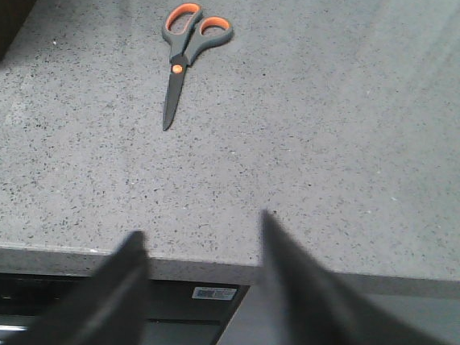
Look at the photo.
Is moving up or moving down in the wrist cam view what aims the gripper at the scissors?
up

In which direction and by how much should the end effector translate sideways to align with the scissors in cm? Positive means right.
-2.0

How far must you still advance to be level with the scissors in cm?
35.5

